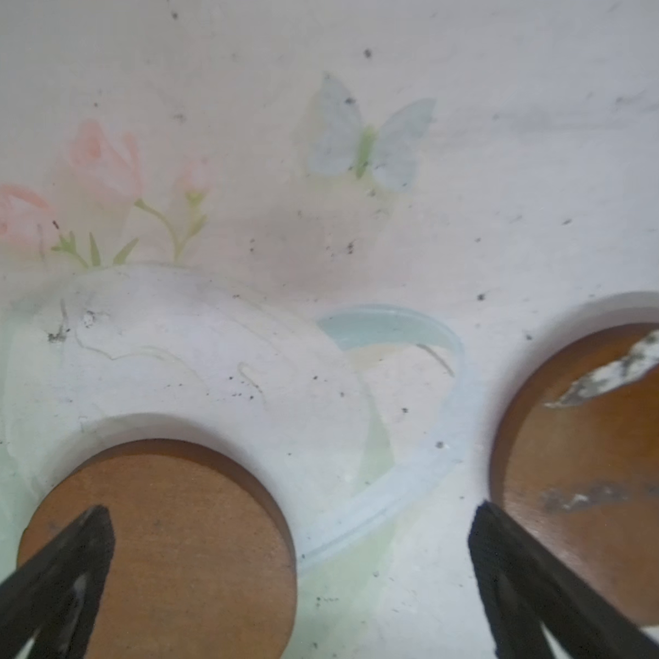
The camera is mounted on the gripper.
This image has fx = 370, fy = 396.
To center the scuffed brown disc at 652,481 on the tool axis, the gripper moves 0.135 m to the right and 0.027 m down.
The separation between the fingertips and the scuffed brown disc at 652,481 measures 0.143 m.
